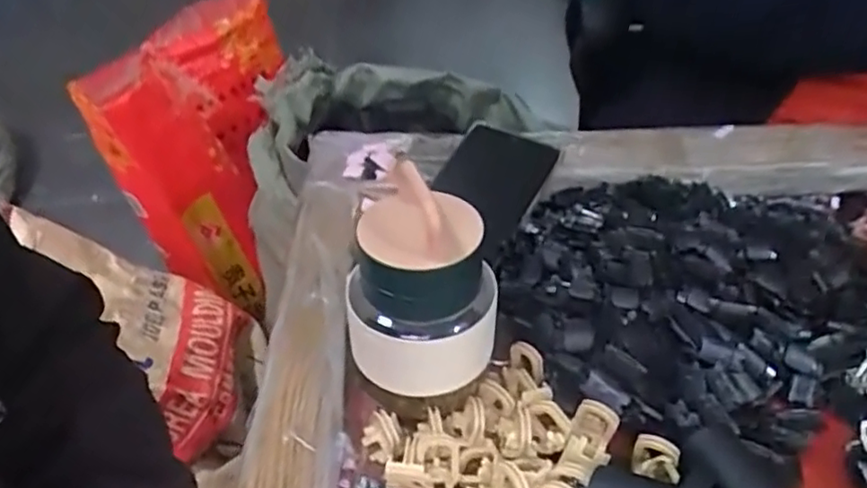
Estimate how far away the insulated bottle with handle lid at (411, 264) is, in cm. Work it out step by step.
Edges: (407, 160), (405, 397)
Actual size ≈ 12.0 cm
Size in the image = √((407 - 405)² + (397 - 160)²) = 237 px
Focal length ≈ 650 px
Distance = focal length × actual size / size in the image = 650 × 12.0 / 237 = 32.9 cm
